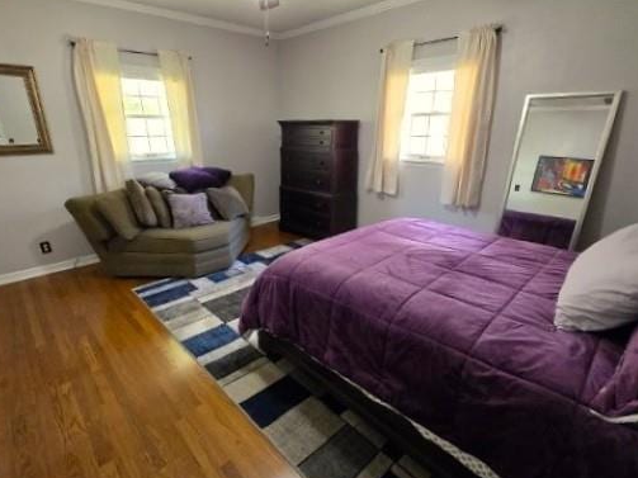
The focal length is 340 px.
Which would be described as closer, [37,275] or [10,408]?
[10,408]

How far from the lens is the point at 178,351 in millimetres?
2093

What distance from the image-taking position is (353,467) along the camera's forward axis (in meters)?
1.38

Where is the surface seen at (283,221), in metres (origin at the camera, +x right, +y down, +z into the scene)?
(-0.48, -0.23, 4.51)

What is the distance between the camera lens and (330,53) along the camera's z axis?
161 inches

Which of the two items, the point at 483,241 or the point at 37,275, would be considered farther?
the point at 37,275

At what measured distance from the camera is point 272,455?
4.67 ft

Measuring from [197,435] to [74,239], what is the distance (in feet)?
9.20

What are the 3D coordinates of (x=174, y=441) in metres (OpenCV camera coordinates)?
(-0.66, 0.92, 1.48)

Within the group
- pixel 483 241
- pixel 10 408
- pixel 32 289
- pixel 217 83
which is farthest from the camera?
pixel 217 83

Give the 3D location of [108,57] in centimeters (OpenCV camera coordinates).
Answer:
(-201, -172, 325)

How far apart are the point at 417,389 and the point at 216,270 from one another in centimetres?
241

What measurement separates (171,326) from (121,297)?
0.76m

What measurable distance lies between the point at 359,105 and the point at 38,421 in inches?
150

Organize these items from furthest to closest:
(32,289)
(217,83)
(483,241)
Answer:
1. (217,83)
2. (32,289)
3. (483,241)

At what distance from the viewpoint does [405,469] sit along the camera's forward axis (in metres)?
1.38

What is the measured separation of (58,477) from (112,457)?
0.19 m

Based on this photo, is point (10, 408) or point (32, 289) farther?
point (32, 289)

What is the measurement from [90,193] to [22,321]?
1448 mm

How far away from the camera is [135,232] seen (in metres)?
2.98

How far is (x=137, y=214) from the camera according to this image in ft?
10.1

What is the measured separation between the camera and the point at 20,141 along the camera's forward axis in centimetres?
294

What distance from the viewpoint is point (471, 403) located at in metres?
1.11
